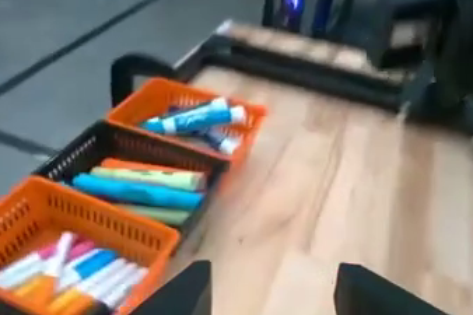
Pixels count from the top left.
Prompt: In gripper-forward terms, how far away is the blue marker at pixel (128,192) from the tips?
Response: ~0.306 metres

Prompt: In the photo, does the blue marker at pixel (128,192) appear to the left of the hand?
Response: Yes

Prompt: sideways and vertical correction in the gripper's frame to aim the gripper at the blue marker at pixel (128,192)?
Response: 0.112 metres left, then 0.079 metres down

